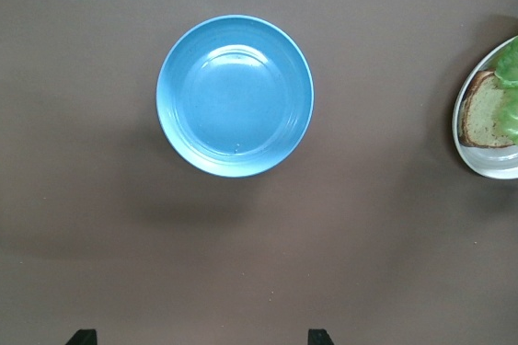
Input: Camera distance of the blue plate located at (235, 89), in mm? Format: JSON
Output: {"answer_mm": 464}
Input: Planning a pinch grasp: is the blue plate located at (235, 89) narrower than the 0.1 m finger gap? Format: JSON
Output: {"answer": false}
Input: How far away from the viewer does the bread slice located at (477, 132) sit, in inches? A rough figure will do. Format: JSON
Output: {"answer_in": 19}
